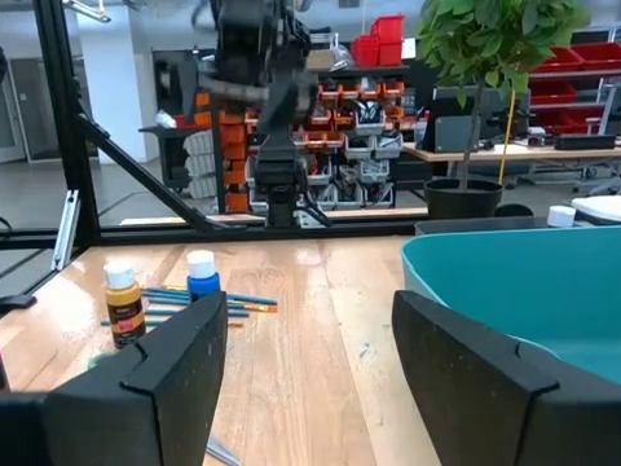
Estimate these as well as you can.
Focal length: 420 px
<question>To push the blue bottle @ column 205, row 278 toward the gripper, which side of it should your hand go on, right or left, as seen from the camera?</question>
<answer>Left</answer>
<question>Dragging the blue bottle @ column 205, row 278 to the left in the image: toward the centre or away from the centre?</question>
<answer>Away from the centre</answer>
